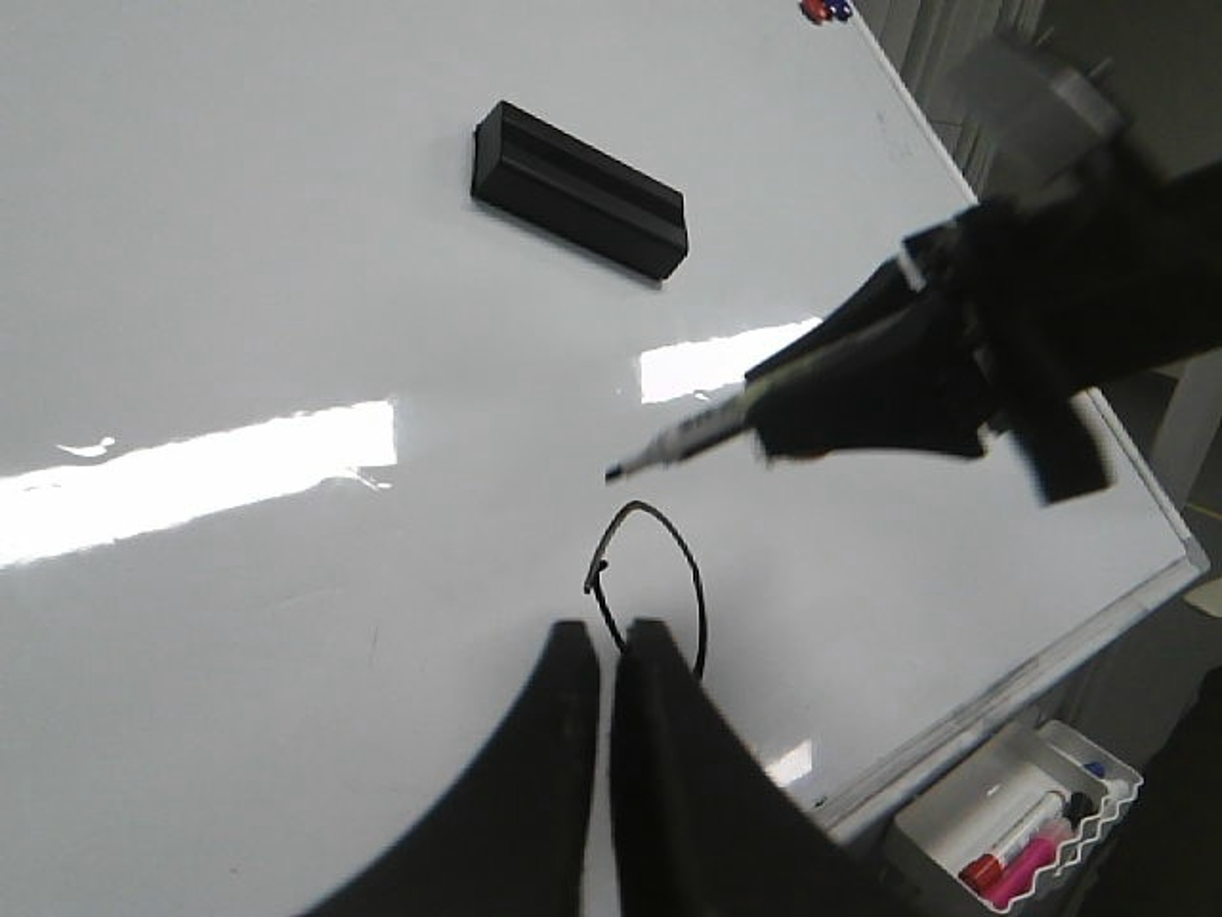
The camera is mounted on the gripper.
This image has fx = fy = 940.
1. If the whiteboard at (230, 287) swapped spots with whatever lies at the centre of the frame, would the whiteboard at (230, 287) head left or right? Answer in JSON.
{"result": "right"}
2. If the camera panned left, would the whiteboard at (230, 287)'s distance from the centre of the view grow? Answer in JSON.
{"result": "no"}
3. With sorted(objs, key=lambda o: -o.x), would the small white tray at (1011, 830) appear before or after a detection at the image's centre column? Answer in JSON.
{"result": "before"}
